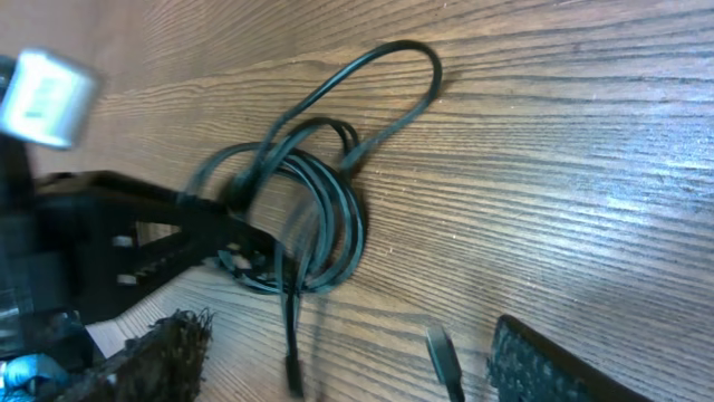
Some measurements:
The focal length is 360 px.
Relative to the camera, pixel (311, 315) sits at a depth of 266 mm.
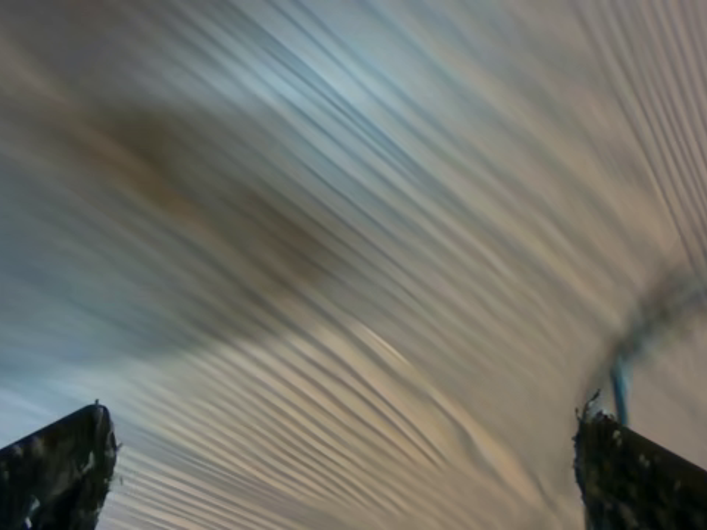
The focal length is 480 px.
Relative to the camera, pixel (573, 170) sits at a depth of 177 mm.
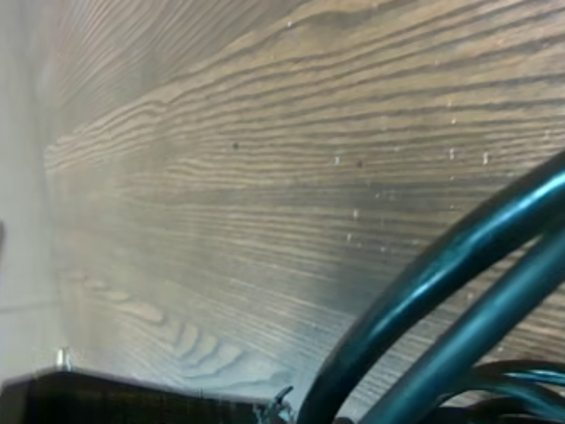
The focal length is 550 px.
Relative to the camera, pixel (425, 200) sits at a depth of 179 mm.
